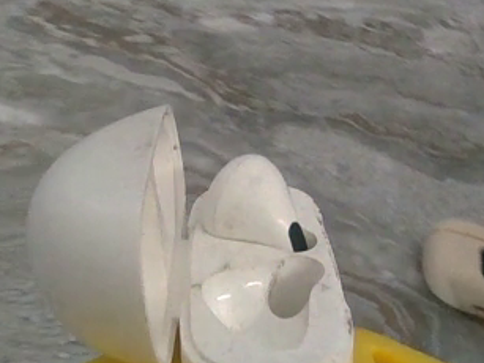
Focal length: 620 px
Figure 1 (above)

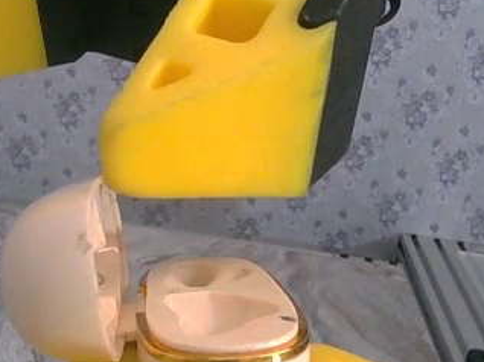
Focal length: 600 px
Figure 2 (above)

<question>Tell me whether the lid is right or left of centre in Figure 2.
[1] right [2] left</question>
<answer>2</answer>
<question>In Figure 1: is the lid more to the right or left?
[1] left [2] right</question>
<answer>1</answer>
